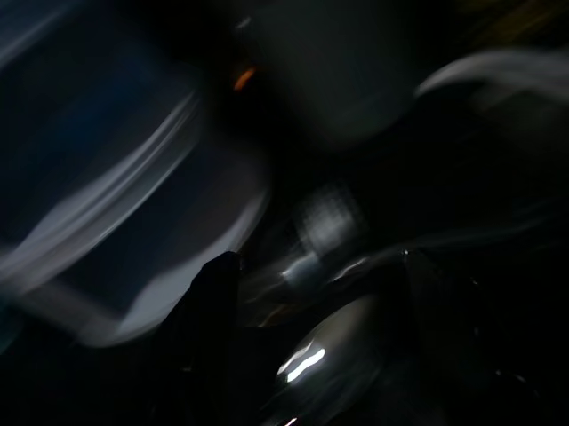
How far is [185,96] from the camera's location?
0.260 m

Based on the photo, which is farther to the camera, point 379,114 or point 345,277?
point 379,114

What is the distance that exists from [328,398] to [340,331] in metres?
0.033

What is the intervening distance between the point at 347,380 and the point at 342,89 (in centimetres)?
20.8

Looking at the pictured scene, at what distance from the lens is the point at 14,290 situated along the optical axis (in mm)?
242

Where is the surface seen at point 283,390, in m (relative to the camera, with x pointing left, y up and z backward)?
(0.002, -0.096, -0.190)

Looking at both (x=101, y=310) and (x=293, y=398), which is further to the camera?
(x=101, y=310)

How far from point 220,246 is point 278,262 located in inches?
2.38

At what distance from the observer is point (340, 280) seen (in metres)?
0.220

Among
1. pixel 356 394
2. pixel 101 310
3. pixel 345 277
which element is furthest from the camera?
pixel 101 310

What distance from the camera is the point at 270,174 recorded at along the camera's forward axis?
0.340 metres

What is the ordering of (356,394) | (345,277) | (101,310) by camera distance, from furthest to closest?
(101,310) → (345,277) → (356,394)

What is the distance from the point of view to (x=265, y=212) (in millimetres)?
312

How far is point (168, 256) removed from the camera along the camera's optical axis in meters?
0.321

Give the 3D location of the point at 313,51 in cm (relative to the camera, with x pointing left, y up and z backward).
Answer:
(-1.9, 11.6, -26.7)

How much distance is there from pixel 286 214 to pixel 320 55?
125 mm

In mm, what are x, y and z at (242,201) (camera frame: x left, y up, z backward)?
(40, 7, -320)

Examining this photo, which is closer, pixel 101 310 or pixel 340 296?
pixel 340 296

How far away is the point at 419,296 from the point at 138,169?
19.9 centimetres

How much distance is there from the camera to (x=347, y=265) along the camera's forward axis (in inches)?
8.86

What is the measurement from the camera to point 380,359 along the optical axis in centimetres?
17.6

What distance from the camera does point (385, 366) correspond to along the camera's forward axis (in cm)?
17.3

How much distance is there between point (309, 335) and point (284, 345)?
0.017 meters
